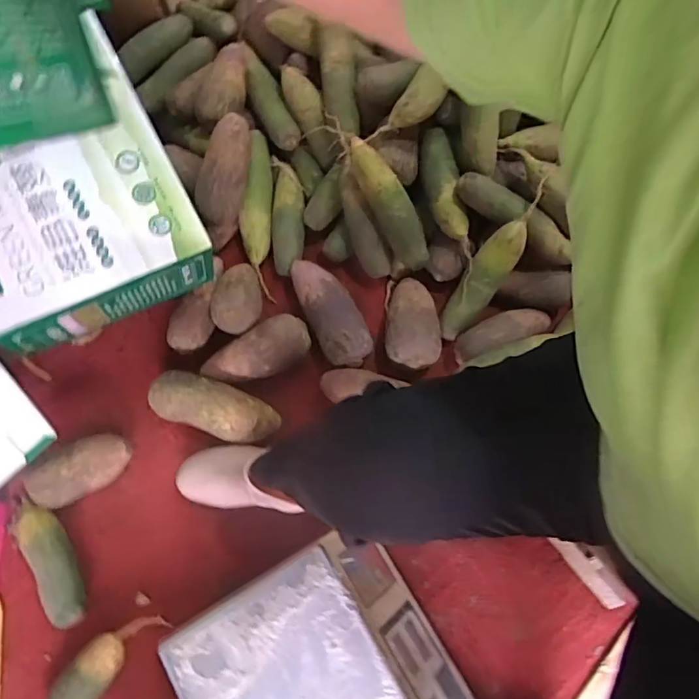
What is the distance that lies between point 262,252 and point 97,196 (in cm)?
27.2

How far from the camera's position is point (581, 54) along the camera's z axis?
0.248 m

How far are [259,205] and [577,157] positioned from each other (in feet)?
2.059

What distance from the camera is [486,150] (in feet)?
2.426

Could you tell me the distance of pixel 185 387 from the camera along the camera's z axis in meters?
0.738

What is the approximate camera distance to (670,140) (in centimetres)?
22.0

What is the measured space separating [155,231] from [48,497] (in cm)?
40.1

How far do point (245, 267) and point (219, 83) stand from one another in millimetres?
295

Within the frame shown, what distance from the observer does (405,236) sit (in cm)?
77.4

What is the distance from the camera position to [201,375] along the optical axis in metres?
0.785

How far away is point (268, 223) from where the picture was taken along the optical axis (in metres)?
0.836

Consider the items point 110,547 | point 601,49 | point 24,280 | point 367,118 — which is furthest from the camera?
point 367,118

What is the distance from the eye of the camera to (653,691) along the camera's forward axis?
58.7 centimetres

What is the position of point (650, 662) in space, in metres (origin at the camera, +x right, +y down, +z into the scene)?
(0.360, 0.374, 0.613)

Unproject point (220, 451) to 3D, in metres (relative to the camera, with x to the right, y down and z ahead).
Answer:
(-0.190, 0.151, 0.756)

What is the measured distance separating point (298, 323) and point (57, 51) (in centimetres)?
47.6

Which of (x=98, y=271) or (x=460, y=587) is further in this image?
(x=460, y=587)

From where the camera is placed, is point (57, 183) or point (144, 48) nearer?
point (57, 183)

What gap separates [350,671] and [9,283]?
2.007 feet

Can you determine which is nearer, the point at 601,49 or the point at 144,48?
the point at 601,49

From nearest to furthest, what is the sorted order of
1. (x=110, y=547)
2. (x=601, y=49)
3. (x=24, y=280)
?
(x=601, y=49)
(x=24, y=280)
(x=110, y=547)

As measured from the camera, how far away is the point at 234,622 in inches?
25.01

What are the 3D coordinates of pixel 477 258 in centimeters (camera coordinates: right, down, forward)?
(19.0, -13.5, 76.2)
